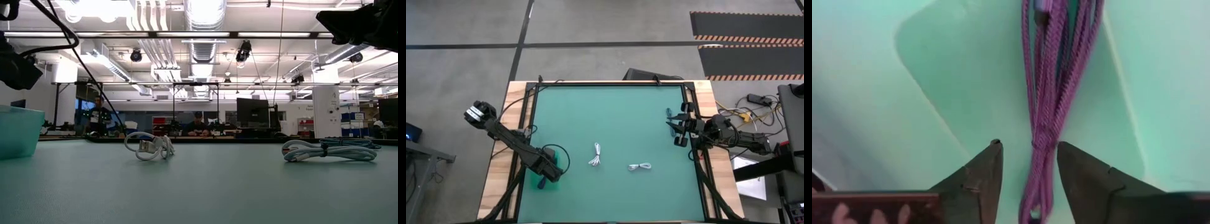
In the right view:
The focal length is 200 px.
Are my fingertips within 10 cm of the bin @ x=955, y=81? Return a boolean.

true

